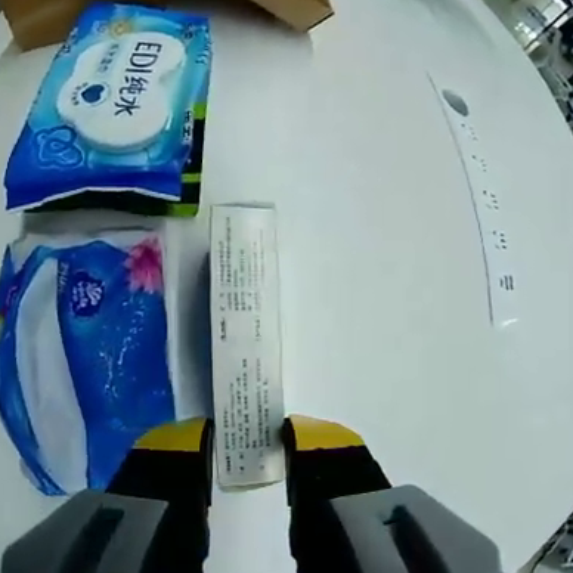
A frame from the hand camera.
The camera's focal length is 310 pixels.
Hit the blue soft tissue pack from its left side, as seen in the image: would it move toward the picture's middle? yes
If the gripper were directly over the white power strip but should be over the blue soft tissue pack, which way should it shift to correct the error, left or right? left
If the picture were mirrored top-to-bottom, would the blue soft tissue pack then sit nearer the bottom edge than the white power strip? no
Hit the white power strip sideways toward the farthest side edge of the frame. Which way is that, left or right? left
